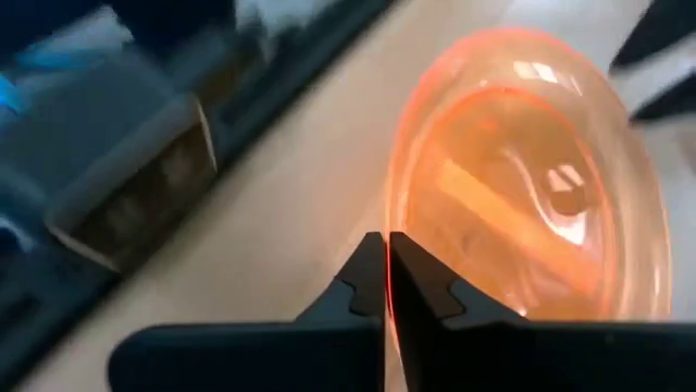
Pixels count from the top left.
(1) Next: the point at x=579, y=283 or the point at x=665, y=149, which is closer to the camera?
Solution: The point at x=579, y=283.
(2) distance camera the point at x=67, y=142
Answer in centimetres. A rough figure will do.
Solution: 6 cm.
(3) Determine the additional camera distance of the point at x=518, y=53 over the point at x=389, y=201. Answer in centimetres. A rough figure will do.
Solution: 5 cm.
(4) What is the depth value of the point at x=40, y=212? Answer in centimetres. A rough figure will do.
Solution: 6 cm.
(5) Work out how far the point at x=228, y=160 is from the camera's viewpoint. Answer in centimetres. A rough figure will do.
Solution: 12 cm.
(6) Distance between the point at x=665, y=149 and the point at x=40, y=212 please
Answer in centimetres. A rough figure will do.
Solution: 28 cm.
